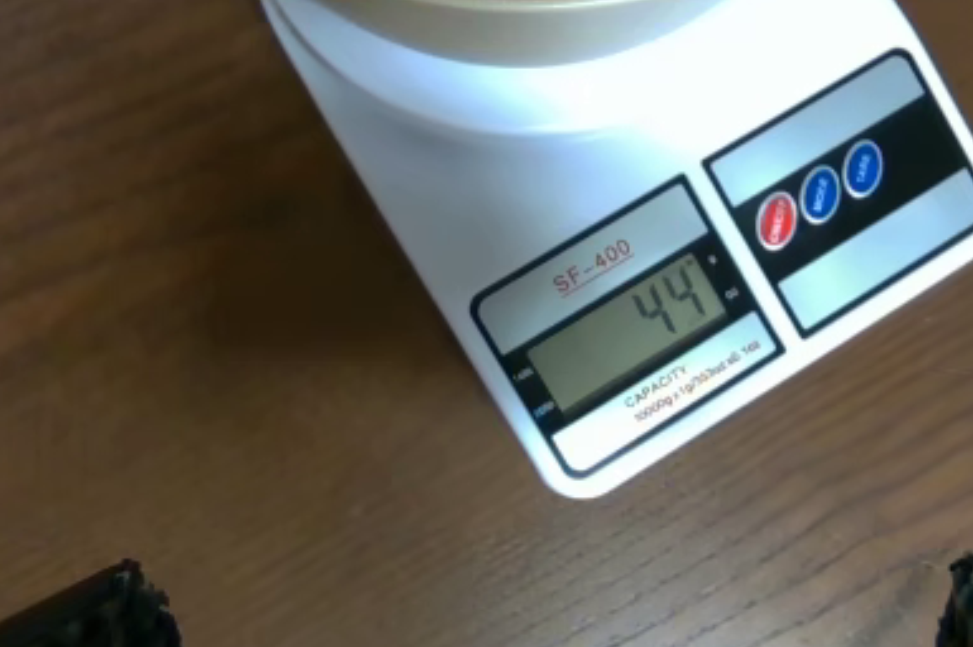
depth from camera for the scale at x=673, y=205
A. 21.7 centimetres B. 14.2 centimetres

A

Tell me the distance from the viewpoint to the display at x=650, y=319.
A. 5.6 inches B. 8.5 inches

B

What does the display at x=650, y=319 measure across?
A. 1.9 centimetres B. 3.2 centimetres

A

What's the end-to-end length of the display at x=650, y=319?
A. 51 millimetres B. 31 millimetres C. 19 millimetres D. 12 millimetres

A

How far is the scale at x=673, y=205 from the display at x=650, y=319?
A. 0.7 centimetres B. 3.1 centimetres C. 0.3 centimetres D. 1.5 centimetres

B

